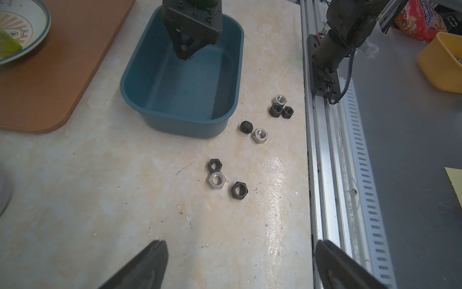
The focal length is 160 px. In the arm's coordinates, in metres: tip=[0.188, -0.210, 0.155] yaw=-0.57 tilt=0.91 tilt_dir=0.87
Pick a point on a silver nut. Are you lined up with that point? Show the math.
Silver nut: pixel (217, 175)
Going straight down, the gripper lands at: (220, 238)
Offset right in the picture: about -0.007 m
Offset up in the picture: about 0.083 m
Picture right, in the arm's axes = (cos(yaw), sin(yaw)) = (cos(-0.57), sin(-0.57)) = (0.842, -0.540)
Picture up, in the arm's axes = (-sin(yaw), cos(yaw)) = (0.540, 0.842)
Move = offset right * picture right + offset up * picture up = -0.007 * (0.842, -0.540) + 0.083 * (0.540, 0.842) = (0.039, 0.074) m
Target = tip + move = (0.188, -0.210) + (0.039, 0.074) = (0.227, -0.136) m
Length of the move = sqrt(0.039^2 + 0.074^2) = 0.084 m
Lined up (within 0.02 m)? 0.084 >= 0.02, so no
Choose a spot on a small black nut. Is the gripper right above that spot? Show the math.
Small black nut: pixel (276, 107)
Going straight down, the gripper lands at: (220, 238)
Offset right in the picture: about 0.106 m
Offset up in the picture: about 0.221 m
Picture right, in the arm's axes = (cos(yaw), sin(yaw)) = (cos(-0.57), sin(-0.57)) = (0.842, -0.540)
Picture up, in the arm's axes = (-sin(yaw), cos(yaw)) = (0.540, 0.842)
Move = offset right * picture right + offset up * picture up = 0.106 * (0.842, -0.540) + 0.221 * (0.540, 0.842) = (0.209, 0.129) m
Target = tip + move = (0.188, -0.210) + (0.209, 0.129) = (0.397, -0.081) m
Length of the move = sqrt(0.209^2 + 0.129^2) = 0.246 m
Lined up (within 0.02 m)? 0.246 >= 0.02, so no
